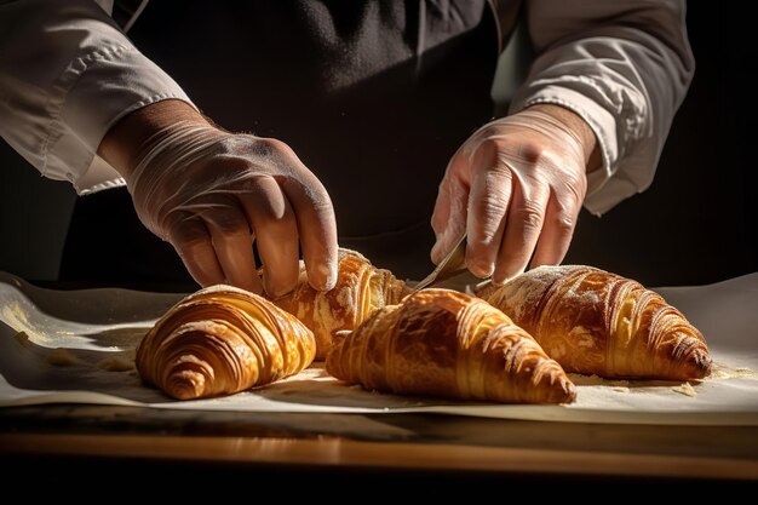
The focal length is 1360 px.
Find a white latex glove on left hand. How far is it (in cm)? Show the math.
Location: (515, 191)
Endpoints: (466, 263), (573, 113)
Apparent size = sqrt((573 - 466)^2 + (263 - 113)^2) = 184 px
Actual size ≈ 12.1 cm
Distance = focal length * actual size / apparent size = 1360 * 12.1 / 184 = 89.4 cm
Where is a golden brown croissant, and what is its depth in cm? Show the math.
Location: (447, 354)
Endpoints: (338, 339), (561, 368)
Apparent size = sqrt((561 - 338)^2 + (368 - 339)^2) = 225 px
Actual size ≈ 11.7 cm
Distance = focal length * actual size / apparent size = 1360 * 11.7 / 225 = 70.7 cm
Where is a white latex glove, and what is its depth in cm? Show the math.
Location: (236, 208)
Endpoints: (139, 150), (336, 262)
Apparent size = sqrt((336 - 139)^2 + (262 - 150)^2) = 227 px
Actual size ≈ 13.7 cm
Distance = focal length * actual size / apparent size = 1360 * 13.7 / 227 = 82.1 cm
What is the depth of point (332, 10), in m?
1.059
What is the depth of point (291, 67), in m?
1.061
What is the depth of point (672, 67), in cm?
110.7
